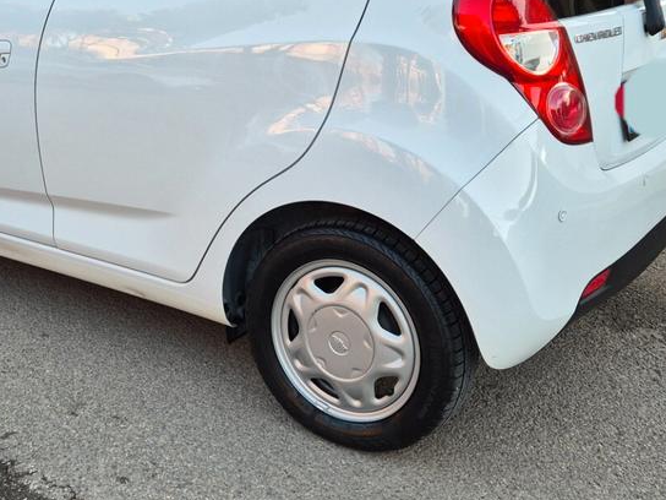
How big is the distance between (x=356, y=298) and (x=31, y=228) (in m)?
1.19

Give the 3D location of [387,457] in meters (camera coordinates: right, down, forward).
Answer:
(0.14, 0.57, 2.90)

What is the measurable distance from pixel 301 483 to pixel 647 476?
0.92 metres

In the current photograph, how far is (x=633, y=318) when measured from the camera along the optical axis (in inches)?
148

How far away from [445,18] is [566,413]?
1.30m

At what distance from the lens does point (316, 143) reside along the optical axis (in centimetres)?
261

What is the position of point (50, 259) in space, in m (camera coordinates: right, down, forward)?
(-0.93, 0.03, 3.29)

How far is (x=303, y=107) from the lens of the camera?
2617 millimetres

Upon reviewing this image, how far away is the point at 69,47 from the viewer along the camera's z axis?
9.73 ft

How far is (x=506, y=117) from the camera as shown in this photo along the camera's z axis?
2458mm

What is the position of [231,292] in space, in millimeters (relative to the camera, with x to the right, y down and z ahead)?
(-301, 123, 3002)

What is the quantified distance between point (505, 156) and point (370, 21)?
0.47 metres

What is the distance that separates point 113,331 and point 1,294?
1.81 ft

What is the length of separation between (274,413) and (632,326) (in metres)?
1.37

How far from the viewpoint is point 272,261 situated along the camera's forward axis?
282 centimetres

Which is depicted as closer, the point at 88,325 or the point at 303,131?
the point at 303,131

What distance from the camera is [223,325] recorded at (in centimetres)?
337

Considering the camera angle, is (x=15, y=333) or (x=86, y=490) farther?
(x=15, y=333)

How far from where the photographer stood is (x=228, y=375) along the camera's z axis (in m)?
3.28

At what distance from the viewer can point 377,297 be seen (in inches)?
107

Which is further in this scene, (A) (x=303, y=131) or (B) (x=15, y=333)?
(B) (x=15, y=333)
